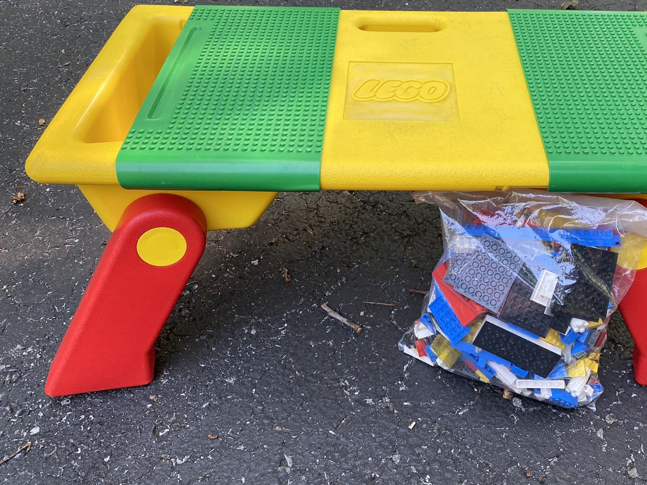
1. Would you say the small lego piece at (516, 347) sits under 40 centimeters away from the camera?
no
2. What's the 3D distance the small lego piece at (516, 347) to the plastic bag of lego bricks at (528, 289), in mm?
61 millimeters
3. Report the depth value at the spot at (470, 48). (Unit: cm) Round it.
80 centimeters
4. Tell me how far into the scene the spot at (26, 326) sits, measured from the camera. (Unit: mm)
832 millimeters
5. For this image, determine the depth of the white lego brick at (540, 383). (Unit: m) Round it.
0.75 meters
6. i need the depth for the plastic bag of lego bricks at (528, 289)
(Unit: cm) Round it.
72 centimeters
